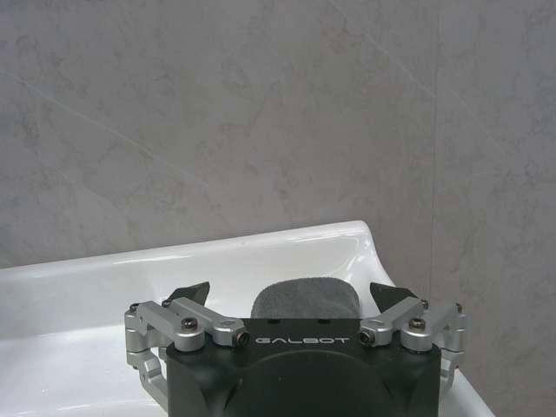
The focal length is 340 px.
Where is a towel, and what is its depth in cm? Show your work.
Position in the image: (306, 300)
Edge pixels: (255, 298), (358, 298)
Size in the image = 358 − 255 = 103 px
Physical size ≈ 8.1 cm
Depth = focal length × physical size / size in the image = 340 × 8.1 / 103 = 26.7 cm
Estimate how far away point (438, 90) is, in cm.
31.7
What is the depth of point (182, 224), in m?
0.34
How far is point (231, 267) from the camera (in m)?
0.33
